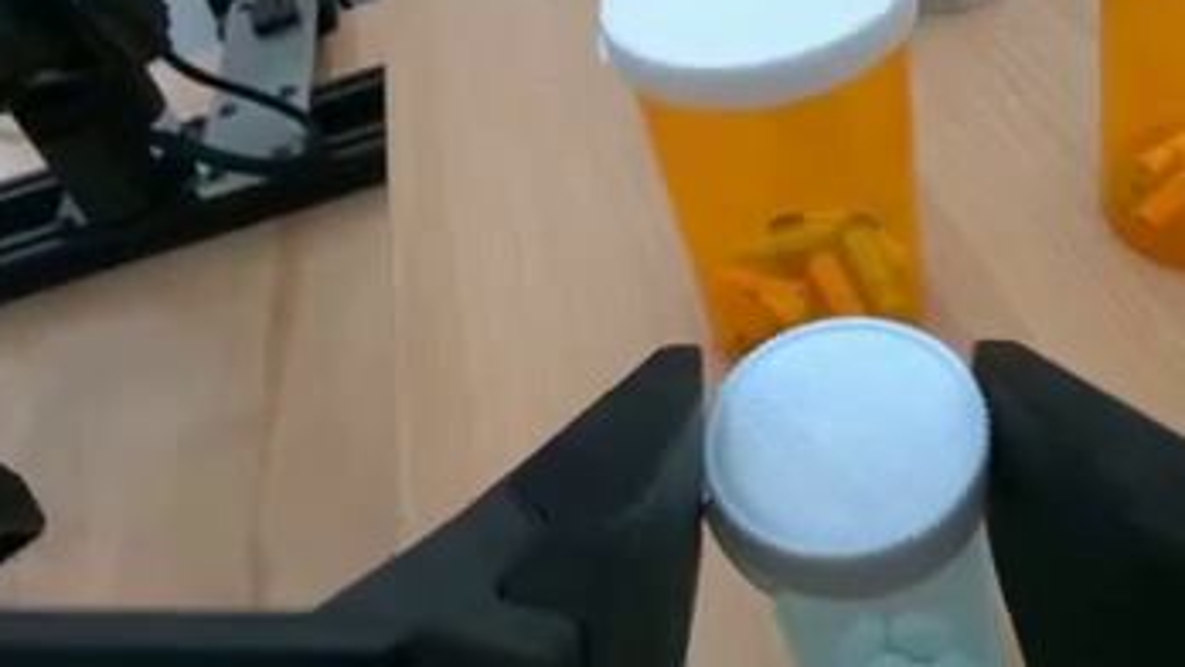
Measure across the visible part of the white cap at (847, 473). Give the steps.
Real span: about 2.5 cm
Opposite edges: (847, 321), (847, 597)
Span in pixels = 597 - 321 = 276 px
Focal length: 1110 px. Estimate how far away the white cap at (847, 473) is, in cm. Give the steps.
Distance from the camera = focal length * real span / span in pixels = 1110 * 2.5 / 276 = 10.1 cm
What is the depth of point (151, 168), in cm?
48.3
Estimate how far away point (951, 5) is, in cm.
25.6
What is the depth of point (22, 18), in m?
0.412
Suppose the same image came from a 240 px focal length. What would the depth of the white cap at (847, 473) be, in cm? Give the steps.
Distance from the camera = focal length * real span / span in pixels = 240 * 2.5 / 276 = 2.2 cm
